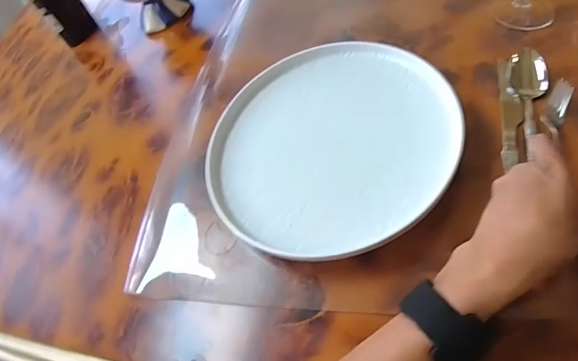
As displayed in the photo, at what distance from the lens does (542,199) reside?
25.0 cm

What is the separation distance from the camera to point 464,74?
0.43 m

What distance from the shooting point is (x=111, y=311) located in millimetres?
429

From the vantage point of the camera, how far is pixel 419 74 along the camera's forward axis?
40.0cm

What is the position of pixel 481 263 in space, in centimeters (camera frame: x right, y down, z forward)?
(11.2, 4.7, 23.9)

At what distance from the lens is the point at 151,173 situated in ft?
1.65

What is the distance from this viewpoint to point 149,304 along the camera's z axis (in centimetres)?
41.7

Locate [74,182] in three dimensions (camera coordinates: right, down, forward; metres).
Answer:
(-0.295, -0.012, 0.556)

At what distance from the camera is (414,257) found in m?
0.35

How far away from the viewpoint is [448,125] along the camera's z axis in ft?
1.18

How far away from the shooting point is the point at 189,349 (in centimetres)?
37.8
